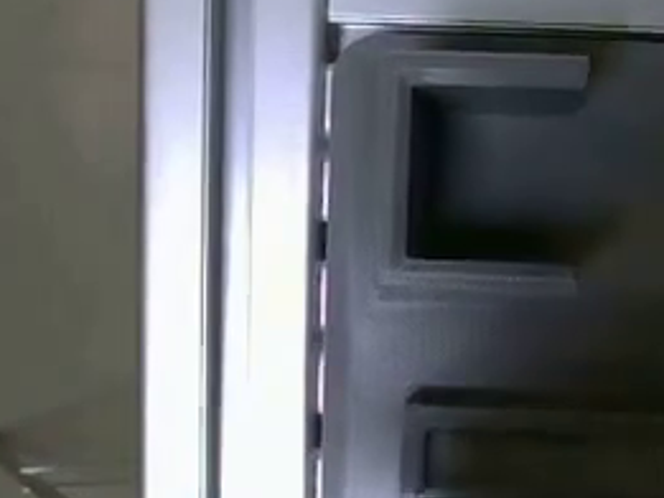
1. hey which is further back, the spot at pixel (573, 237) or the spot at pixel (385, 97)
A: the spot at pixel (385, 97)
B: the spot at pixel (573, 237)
B
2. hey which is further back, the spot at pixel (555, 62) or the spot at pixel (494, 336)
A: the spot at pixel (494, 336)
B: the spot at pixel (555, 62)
A
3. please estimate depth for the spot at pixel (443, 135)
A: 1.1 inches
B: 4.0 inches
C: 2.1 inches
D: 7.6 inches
D
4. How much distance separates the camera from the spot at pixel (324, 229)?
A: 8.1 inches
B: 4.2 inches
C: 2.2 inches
A
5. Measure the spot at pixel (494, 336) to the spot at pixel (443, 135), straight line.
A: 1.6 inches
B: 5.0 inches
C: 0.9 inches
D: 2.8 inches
A
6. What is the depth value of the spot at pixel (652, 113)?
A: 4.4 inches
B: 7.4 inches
B
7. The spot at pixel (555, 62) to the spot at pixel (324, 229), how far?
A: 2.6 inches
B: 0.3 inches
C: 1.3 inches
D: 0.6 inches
A
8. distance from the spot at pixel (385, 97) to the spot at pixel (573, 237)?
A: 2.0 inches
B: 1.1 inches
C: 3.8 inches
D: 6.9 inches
A
